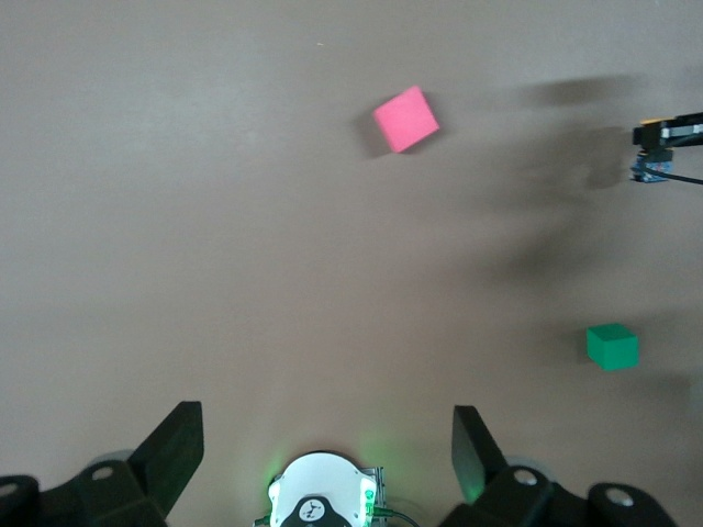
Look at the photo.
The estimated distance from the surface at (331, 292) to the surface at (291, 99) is 28.0cm.
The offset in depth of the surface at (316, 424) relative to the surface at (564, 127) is 13.0cm.
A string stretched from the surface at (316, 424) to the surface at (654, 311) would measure 56.5cm.
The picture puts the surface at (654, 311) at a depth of 65.4cm.
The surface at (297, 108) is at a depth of 57.7cm.
